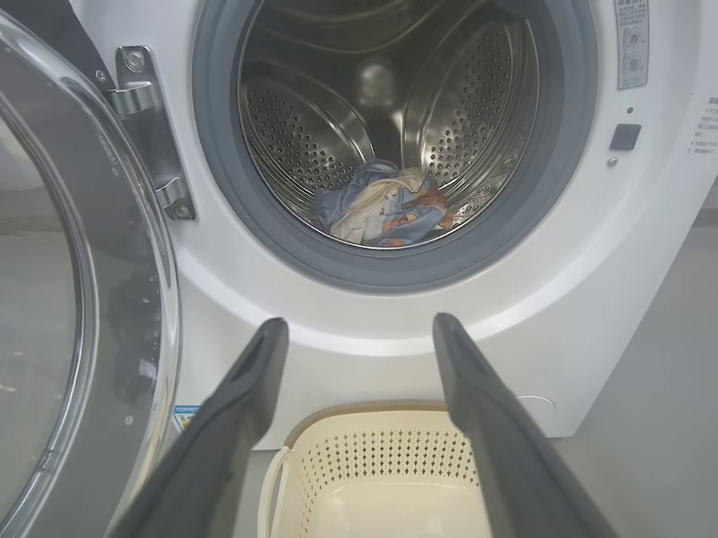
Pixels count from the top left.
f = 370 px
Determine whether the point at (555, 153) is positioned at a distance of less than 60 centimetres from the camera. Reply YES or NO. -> YES.
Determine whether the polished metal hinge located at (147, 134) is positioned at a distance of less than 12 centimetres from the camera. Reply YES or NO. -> NO.
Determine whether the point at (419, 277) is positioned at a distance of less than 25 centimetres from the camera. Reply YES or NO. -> NO.
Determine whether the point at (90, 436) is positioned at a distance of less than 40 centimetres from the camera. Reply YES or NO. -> YES.
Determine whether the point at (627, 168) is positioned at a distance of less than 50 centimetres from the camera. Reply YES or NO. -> YES.
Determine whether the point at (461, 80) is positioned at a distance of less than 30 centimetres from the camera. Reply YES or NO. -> NO.
